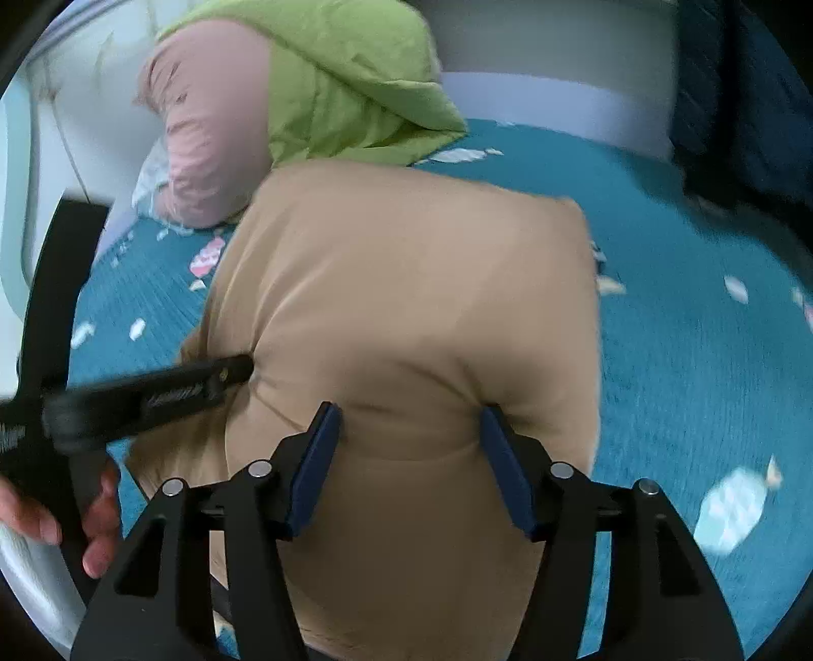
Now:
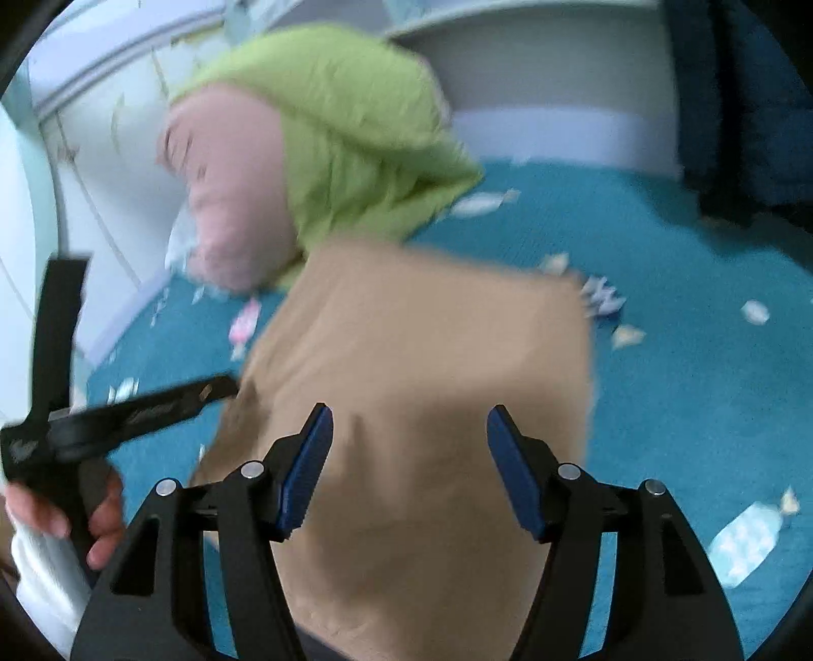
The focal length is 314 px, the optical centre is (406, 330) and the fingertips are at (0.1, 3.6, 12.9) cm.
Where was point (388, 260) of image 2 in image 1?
[367, 176]
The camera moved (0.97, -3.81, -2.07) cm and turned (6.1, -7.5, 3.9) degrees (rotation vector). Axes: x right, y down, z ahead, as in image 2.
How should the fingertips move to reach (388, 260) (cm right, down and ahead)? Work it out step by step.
Same point in image 1: (367, 176)
Lens distortion: too large to triangulate
Depth by eye ~ 23.0 cm
Right of the camera = (x - centre x) * depth / focal length = (388 - 406) * 23.0 / 314 = -1.3 cm
Down from the camera = (y - centre y) * depth / focal length = (260 - 330) * 23.0 / 314 = -5.1 cm
From the fingertips = (right, down, depth) - fingertips = (-1.3, -5.1, 23.0) - (0.1, 3.6, 12.9) = (-1.4, -8.7, 10.1) cm
Would the fingertips close on that exact spot? no
